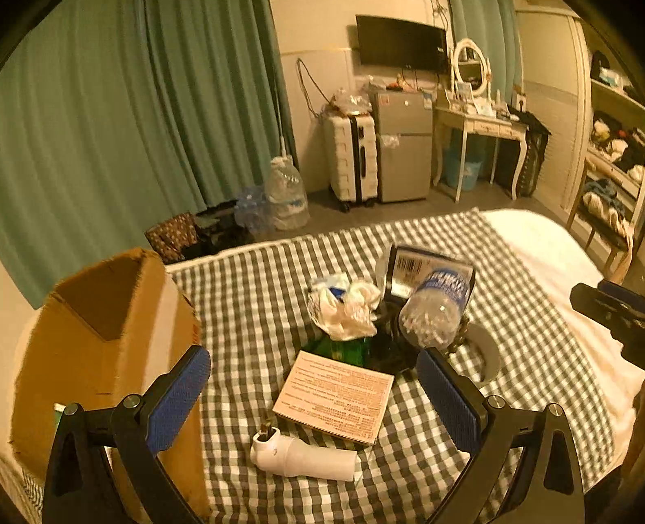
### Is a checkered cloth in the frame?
yep

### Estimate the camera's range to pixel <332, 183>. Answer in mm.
1714 millimeters

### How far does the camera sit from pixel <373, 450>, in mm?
187 millimeters

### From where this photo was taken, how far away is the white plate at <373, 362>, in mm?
no white plate in this image

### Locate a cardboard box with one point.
<103, 348>

